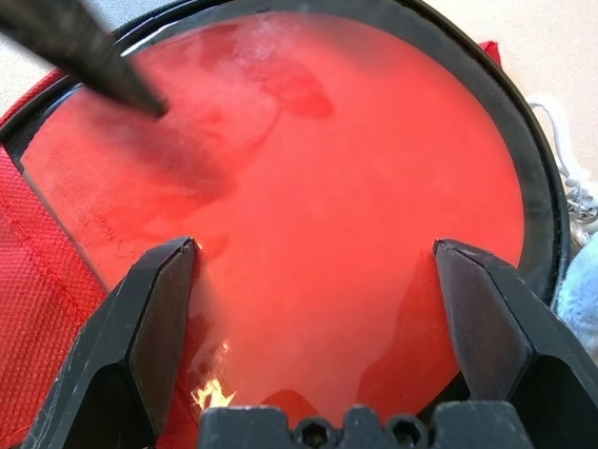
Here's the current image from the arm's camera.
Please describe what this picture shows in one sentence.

The picture shows a close view of a glossy red, rounded surface with a black rim and red mesh fabric beside it, with dark gripper fingers in front and a blurred dark object at the upper left.

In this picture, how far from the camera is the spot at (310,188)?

Around 5.4 inches.

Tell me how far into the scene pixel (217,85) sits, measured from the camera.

Around 5.7 inches.

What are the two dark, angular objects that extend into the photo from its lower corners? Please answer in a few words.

Gripper fingers

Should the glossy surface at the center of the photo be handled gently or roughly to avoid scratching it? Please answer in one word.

Gently

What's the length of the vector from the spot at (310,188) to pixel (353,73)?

Around 2.1 inches.

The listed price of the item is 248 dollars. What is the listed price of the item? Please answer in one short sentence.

The listed price is 248 dollars.

